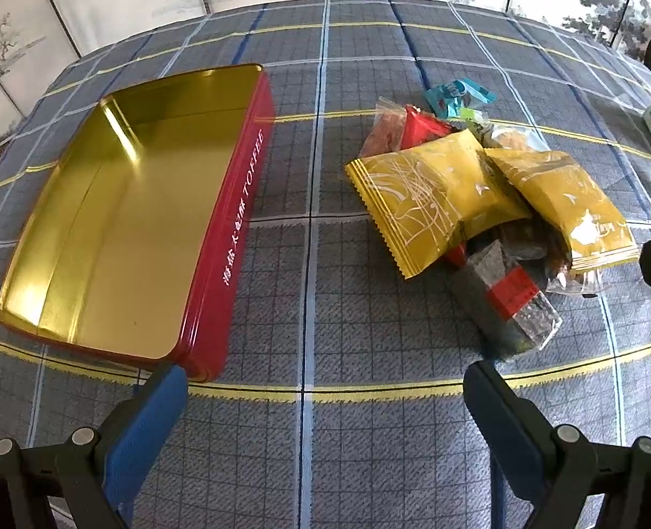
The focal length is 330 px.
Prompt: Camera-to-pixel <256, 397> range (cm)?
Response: 16.6

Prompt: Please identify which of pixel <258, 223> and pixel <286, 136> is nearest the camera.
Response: pixel <258, 223>

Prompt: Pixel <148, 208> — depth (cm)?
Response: 23.3

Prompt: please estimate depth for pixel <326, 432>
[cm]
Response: 15.5

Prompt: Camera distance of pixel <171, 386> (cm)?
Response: 9.1

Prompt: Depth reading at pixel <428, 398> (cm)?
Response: 15.8

